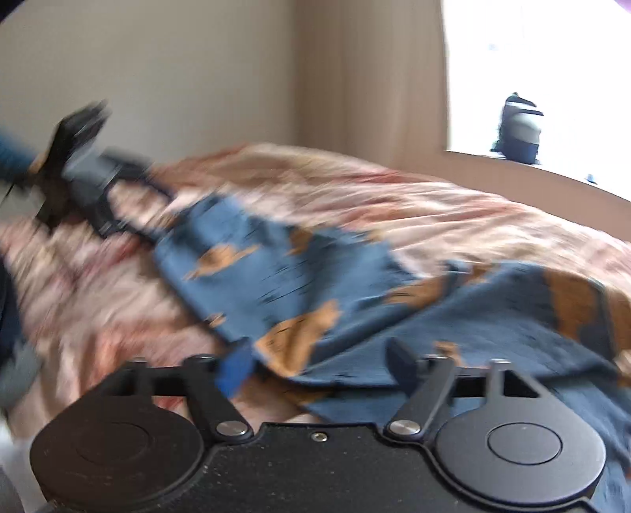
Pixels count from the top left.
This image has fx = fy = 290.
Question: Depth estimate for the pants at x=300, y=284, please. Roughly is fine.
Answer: about 27 cm

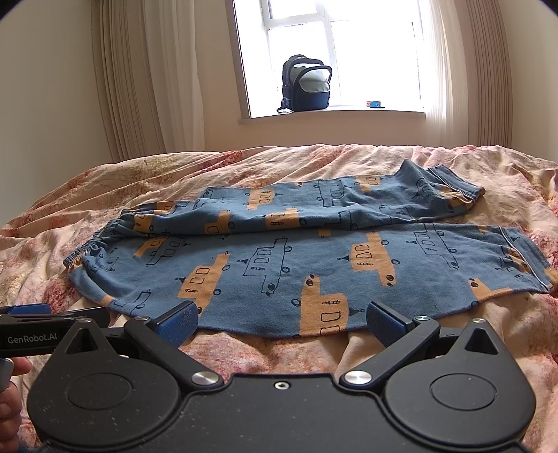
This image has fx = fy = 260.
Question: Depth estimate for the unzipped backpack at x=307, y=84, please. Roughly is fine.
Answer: about 156 cm

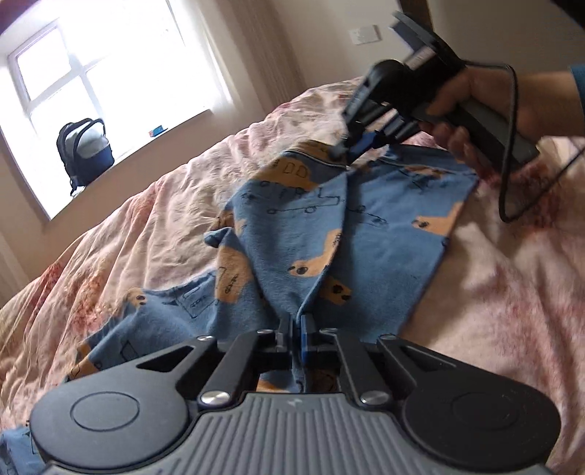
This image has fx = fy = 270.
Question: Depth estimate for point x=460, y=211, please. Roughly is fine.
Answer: about 19 cm

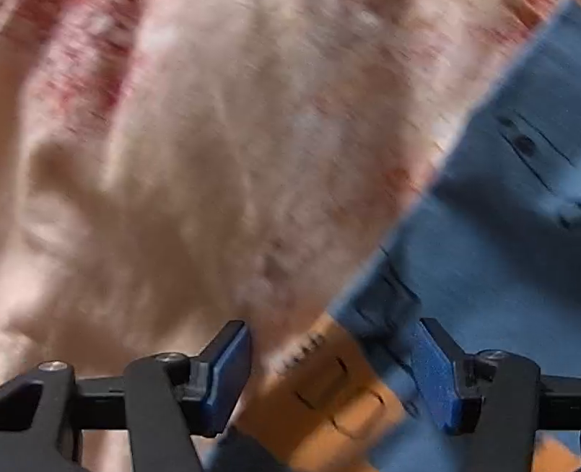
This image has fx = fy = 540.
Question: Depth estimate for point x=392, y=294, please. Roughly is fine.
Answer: about 16 cm

